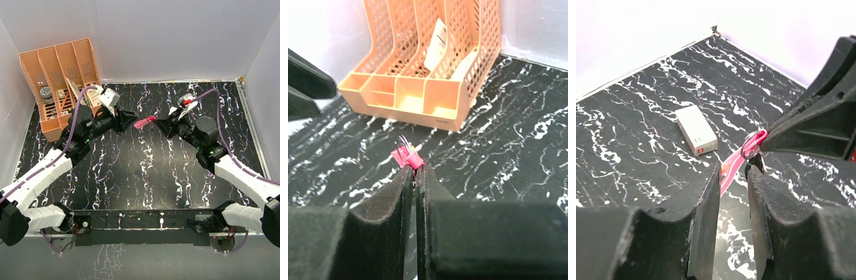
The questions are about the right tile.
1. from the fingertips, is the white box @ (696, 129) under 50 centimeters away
yes
